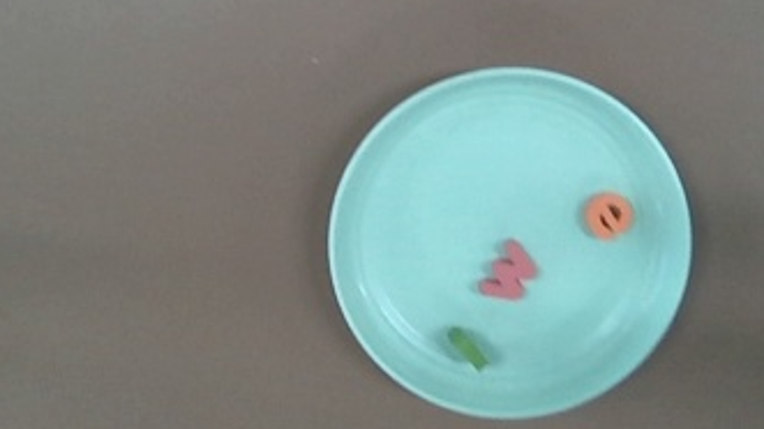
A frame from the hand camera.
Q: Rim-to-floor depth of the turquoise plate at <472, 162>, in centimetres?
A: 2
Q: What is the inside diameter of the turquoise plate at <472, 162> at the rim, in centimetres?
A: 19
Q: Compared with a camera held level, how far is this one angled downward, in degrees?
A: 76
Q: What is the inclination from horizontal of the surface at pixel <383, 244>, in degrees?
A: 12
